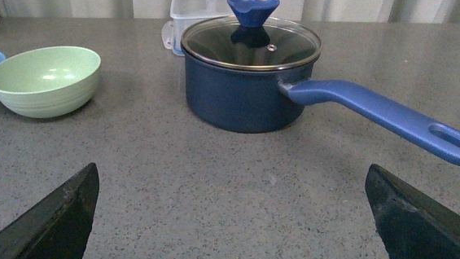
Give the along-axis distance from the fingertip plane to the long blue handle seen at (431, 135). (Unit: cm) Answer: 11.1 cm
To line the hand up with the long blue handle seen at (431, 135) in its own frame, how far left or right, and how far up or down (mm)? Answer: right 158 mm / down 68 mm
